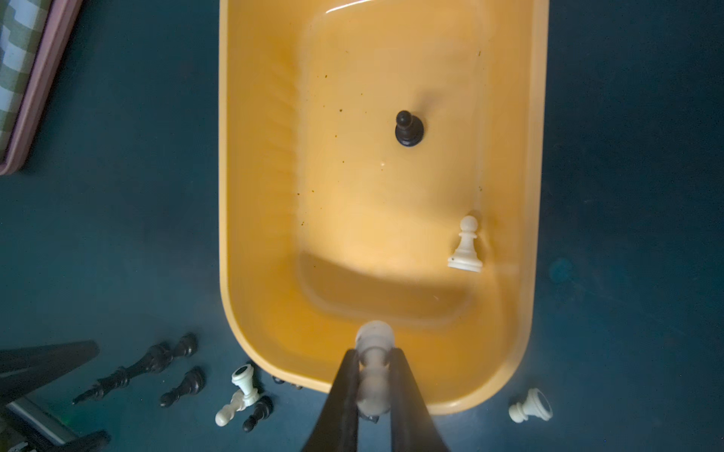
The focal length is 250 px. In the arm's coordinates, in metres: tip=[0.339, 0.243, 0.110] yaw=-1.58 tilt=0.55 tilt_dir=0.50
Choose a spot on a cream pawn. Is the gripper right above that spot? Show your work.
Cream pawn: at (374, 338)
Where the gripper would land: (404, 298)
Offset right in the image ≈ 0.004 m
Offset up in the image ≈ 0.012 m, ignoring height (the point only appears below the landing spot because of the viewpoint)
Image right, in the arm's axes = (cos(yaw), sin(yaw)) = (cos(-1.58), sin(-1.58)) = (-0.009, -1.000)
Image up, in the arm's axes = (-sin(yaw), cos(yaw)) = (1.000, -0.009)
Move = offset right × image right + offset up × image up = 0.004 × (-0.009, -1.000) + 0.012 × (1.000, -0.009) = (0.012, -0.004) m
New position = tip + move = (0.339, 0.243) + (0.012, -0.004) = (0.351, 0.239) m
Distance to move = √(0.012² + (-0.004)²) = 0.013 m
Lined up (within 0.02 m)? 0.013 < 0.02, so yes
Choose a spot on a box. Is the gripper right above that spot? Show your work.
Box: at (223, 195)
Where the gripper would land: (404, 298)
Offset right in the image ≈ -0.095 m
Offset up in the image ≈ 0.065 m
Image right, in the arm's axes = (cos(yaw), sin(yaw)) = (cos(-1.58), sin(-1.58)) = (-0.009, -1.000)
Image up, in the arm's axes = (-sin(yaw), cos(yaw)) = (1.000, -0.009)
Move = offset right × image right + offset up × image up = -0.095 × (-0.009, -1.000) + 0.065 × (1.000, -0.009) = (0.066, 0.094) m
New position = tip + move = (0.339, 0.243) + (0.066, 0.094) = (0.405, 0.337) m
Distance to move = √(0.066² + 0.094²) = 0.115 m
Lined up (within 0.02 m)? 0.115 ≥ 0.02, so no
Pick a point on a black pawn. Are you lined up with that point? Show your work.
Black pawn: at (408, 129)
Where the gripper would land: (404, 298)
Offset right in the image ≈ 0.006 m
Offset up in the image ≈ 0.108 m
Image right, in the arm's axes = (cos(yaw), sin(yaw)) = (cos(-1.58), sin(-1.58)) = (-0.009, -1.000)
Image up, in the arm's axes = (-sin(yaw), cos(yaw)) = (1.000, -0.009)
Move = offset right × image right + offset up × image up = 0.006 × (-0.009, -1.000) + 0.108 × (1.000, -0.009) = (0.108, -0.007) m
New position = tip + move = (0.339, 0.243) + (0.108, -0.007) = (0.447, 0.236) m
Distance to move = √(0.108² + (-0.007)²) = 0.108 m
Lined up (within 0.02 m)? 0.108 ≥ 0.02, so no
